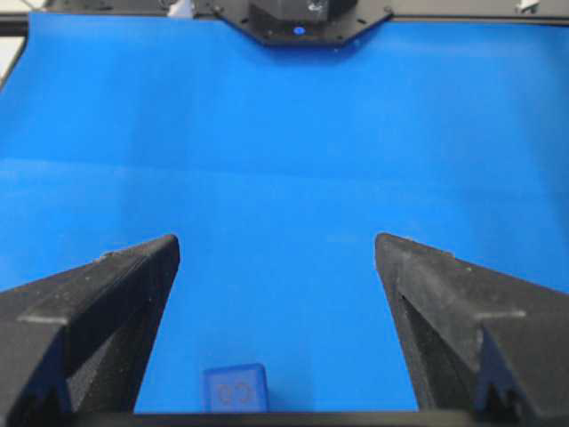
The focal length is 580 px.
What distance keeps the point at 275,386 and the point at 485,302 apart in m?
0.32

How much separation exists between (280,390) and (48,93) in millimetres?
379

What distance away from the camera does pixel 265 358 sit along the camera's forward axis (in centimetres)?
40.5

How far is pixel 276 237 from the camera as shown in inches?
18.53

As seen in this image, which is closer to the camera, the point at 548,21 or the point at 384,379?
the point at 384,379

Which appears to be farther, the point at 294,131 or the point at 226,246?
the point at 294,131

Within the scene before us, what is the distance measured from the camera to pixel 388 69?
596mm

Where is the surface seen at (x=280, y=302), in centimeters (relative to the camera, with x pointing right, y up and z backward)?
(0.0, -6.0, -43.3)

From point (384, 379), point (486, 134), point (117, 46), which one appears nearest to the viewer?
point (384, 379)

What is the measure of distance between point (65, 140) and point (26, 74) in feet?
0.37

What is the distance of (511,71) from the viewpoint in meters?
0.59

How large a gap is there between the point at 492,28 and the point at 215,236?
0.39 metres

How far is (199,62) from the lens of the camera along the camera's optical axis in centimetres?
60.8

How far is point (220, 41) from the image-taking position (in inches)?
24.80

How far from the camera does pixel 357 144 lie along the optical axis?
1.758 ft

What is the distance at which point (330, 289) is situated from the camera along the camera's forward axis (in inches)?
17.36

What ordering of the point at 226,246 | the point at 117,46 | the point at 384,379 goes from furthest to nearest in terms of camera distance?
the point at 117,46 > the point at 226,246 > the point at 384,379

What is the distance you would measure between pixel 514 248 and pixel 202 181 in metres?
0.27

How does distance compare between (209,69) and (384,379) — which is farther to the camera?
(209,69)

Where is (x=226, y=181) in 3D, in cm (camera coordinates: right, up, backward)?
(-4.8, 3.5, -50.7)

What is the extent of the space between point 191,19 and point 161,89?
0.12 metres

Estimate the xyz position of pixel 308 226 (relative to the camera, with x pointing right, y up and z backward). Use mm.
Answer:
(23, -4, -478)

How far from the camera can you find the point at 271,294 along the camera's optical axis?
43.7 centimetres
